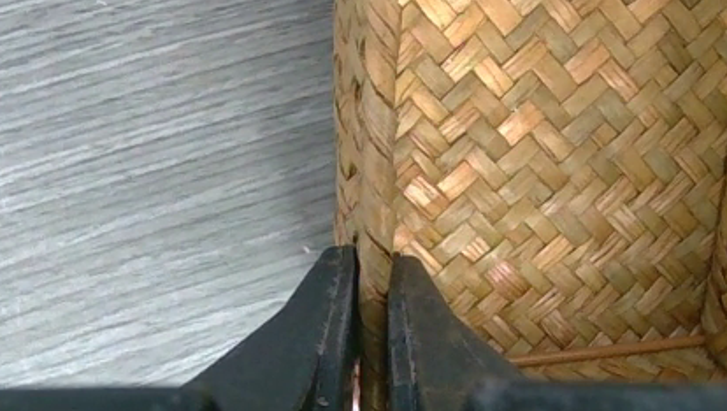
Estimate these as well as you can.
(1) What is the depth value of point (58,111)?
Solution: 0.164m
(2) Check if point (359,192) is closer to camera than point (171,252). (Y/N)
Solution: Y
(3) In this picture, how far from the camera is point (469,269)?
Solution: 0.190m
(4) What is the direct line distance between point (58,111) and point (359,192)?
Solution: 0.071m
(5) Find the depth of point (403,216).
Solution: 0.182m
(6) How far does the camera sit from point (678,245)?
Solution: 0.196m
